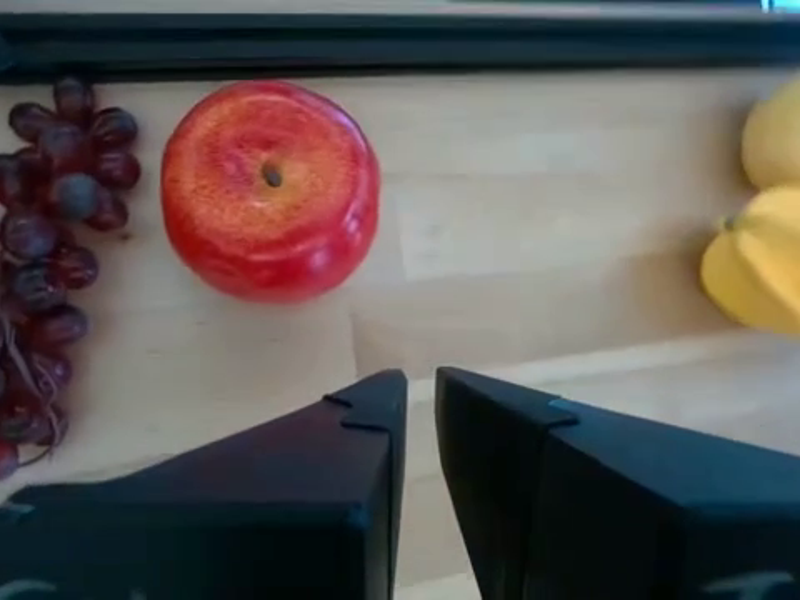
Input: Which side of the gripper, left or right, faces toward the red apple in the camera image?
(1) right (2) left
Output: 2
Input: Pulling the ribbed yellow fruit near x=795, y=264 to centre it in the picture: is the leading edge its right or left side?
(1) left (2) right
Output: 1
Input: If a crop mistakenly cut the red apple out of the photo, which half was kept, right or left?
(1) right (2) left
Output: 1
Input: Tapping the ribbed yellow fruit near x=795, y=264 on its left edge sends it which way, away from the centre or toward the centre of the image?
(1) away from the centre (2) toward the centre
Output: 1
